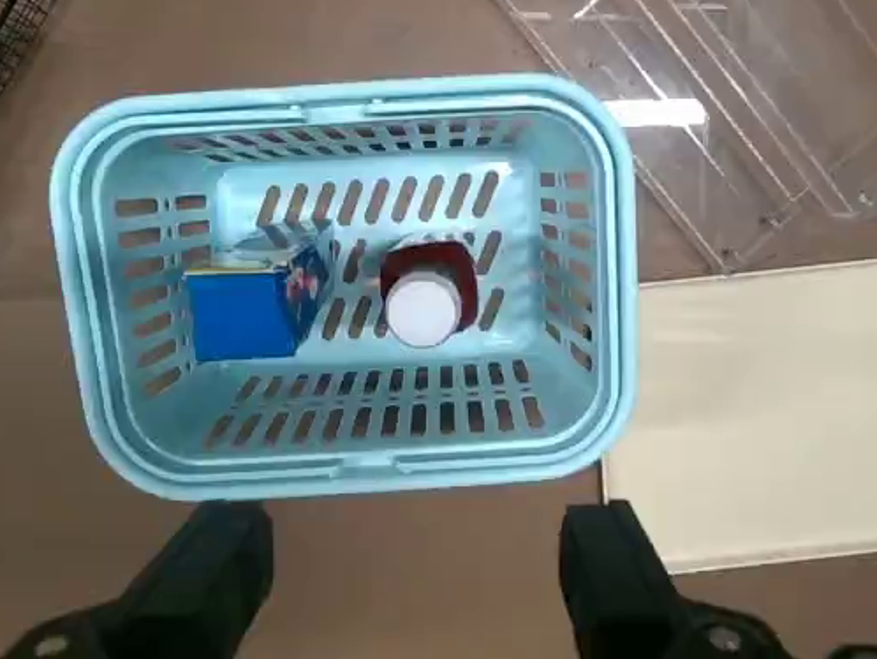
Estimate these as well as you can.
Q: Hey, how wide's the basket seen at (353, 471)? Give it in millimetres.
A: That'd be about 320 millimetres.
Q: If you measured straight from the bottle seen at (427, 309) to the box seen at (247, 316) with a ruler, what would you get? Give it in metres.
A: About 0.101 metres, straight-line.
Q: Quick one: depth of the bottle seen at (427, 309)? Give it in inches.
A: Close to 14.2 inches.
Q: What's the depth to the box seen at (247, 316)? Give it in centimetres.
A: That's 37.5 centimetres.
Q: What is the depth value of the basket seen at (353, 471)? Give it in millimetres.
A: About 408 millimetres from the camera.
